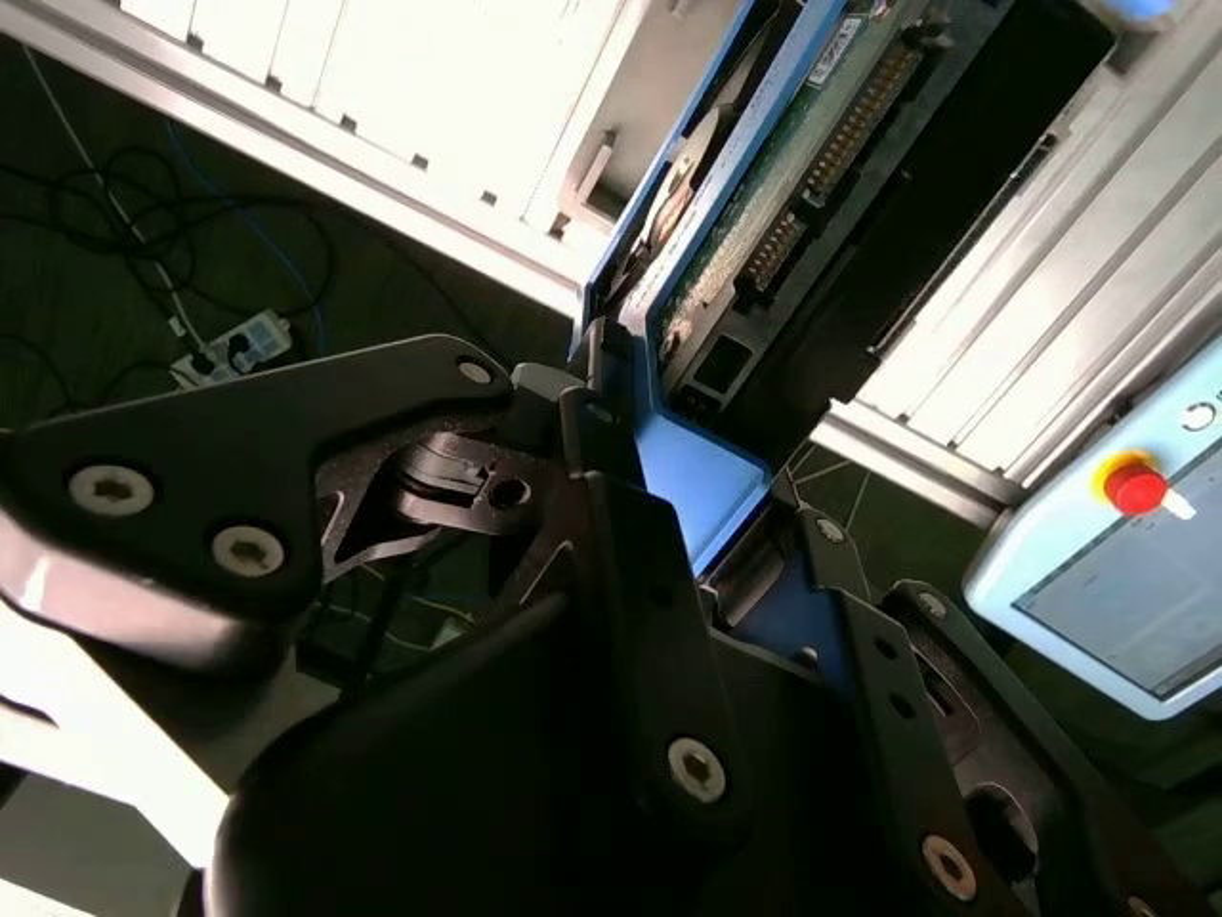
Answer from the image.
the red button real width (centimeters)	3.2
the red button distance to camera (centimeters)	42.7
